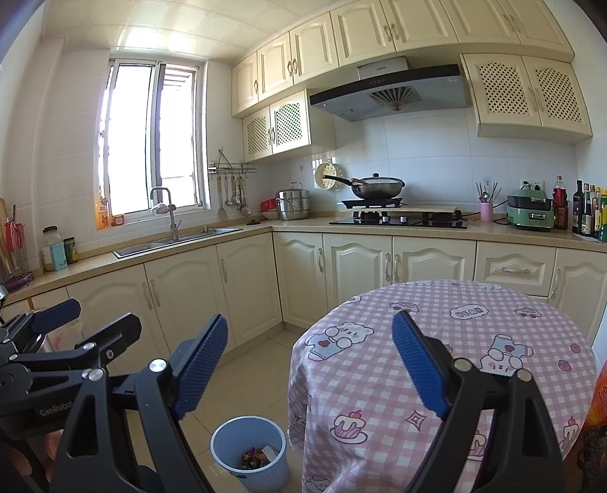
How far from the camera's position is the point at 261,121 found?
1836 millimetres

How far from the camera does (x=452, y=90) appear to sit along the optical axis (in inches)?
35.80

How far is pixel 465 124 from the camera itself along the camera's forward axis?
1.14m

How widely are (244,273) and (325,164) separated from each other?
3.488 feet

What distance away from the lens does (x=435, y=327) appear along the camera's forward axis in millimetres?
386

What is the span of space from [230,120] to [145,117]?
77.7cm

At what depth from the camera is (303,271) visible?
58.86 inches

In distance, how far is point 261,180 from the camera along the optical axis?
219.4 cm

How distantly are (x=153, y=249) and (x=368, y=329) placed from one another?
1.11m

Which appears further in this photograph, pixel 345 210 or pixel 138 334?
pixel 345 210

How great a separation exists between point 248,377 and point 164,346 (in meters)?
0.51

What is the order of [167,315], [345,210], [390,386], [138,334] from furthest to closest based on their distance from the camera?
[345,210], [167,315], [390,386], [138,334]

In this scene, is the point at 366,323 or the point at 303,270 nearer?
the point at 366,323

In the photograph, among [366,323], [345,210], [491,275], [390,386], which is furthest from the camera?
[345,210]

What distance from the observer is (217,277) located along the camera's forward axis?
128.8 centimetres

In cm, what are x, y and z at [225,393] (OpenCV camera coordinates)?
(-42.7, 78.5, 108.0)

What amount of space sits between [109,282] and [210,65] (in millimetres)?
1967

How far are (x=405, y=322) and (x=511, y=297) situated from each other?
0.55 metres

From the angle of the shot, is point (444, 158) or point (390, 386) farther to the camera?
point (444, 158)

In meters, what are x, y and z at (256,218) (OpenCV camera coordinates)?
(-0.428, -0.255, 2.152)

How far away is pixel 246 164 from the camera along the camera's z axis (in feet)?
6.76

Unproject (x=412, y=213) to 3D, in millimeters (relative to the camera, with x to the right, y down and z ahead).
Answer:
(615, -187, 1264)

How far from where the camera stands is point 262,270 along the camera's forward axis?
5.082 feet
